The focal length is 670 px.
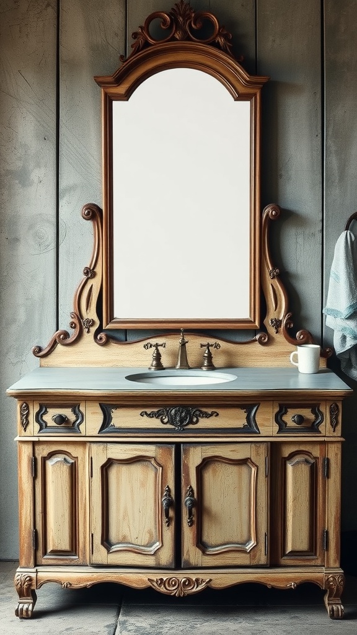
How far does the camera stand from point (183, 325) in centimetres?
310

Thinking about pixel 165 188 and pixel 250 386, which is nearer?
pixel 250 386

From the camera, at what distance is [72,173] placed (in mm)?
3135

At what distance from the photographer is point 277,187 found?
10.2 ft

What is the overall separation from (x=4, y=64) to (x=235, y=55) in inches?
42.5

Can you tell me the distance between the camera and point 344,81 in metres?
3.10

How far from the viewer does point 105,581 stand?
8.86 ft

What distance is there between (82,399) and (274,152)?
1457 millimetres

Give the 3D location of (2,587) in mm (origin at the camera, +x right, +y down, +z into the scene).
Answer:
(-772, 1186, 2932)

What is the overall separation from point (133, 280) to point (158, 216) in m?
0.32

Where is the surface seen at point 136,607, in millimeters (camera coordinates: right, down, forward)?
(-175, 1195, 2752)

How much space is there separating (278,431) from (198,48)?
1.75 meters

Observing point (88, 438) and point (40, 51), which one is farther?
point (40, 51)

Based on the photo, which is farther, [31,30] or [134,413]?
[31,30]

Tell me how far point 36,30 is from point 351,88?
149cm

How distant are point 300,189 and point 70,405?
1.46 metres

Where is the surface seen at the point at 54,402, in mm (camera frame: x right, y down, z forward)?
(-492, 337, 2641)

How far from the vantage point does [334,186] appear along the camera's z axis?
10.2ft

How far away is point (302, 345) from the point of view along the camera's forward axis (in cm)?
310

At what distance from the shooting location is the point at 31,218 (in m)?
3.16

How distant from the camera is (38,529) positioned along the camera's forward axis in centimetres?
268
